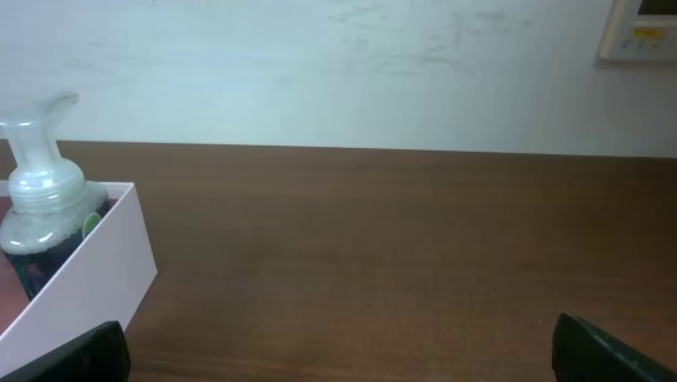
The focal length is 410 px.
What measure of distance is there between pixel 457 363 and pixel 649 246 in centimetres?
27.7

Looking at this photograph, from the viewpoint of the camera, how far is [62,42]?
564mm

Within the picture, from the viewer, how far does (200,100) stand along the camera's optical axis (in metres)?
0.602

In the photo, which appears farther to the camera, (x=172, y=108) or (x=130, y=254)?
(x=172, y=108)

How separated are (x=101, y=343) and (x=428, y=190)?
0.471m

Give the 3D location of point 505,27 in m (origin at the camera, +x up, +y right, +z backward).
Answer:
(0.216, 0.221, -0.547)

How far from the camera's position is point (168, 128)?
24.60 inches

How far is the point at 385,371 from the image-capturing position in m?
0.286

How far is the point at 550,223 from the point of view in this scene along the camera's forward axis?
1.509ft

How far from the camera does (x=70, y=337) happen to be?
23.6cm

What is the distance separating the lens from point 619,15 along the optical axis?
0.529m

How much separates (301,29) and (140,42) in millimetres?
227

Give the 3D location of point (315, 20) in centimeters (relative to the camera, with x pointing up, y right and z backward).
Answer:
(22.7, -3.2, -54.7)

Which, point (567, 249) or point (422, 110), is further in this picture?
point (422, 110)

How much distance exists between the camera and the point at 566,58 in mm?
564

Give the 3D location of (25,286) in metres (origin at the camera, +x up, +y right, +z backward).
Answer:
(-0.063, -0.207, -0.261)

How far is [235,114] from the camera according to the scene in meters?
0.613

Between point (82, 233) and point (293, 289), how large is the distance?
16.8cm

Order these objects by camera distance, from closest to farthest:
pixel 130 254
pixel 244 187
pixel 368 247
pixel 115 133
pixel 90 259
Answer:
pixel 90 259 → pixel 130 254 → pixel 368 247 → pixel 244 187 → pixel 115 133

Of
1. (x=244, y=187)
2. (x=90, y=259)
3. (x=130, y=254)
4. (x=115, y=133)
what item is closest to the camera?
(x=90, y=259)

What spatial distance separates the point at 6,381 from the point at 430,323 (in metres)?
0.300

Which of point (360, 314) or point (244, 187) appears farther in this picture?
point (244, 187)
